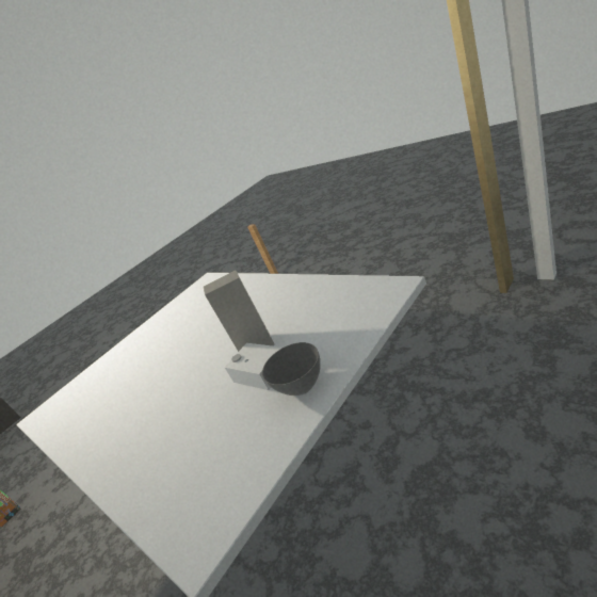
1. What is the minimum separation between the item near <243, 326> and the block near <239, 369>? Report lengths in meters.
Roughly 0.013 m
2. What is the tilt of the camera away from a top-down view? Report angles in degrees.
Roughly 63 degrees
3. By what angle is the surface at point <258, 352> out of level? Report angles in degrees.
Roughly 0 degrees
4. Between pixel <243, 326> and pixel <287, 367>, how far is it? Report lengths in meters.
Roughly 0.206 m
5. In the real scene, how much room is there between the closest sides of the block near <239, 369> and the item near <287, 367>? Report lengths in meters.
Roughly 0.020 m
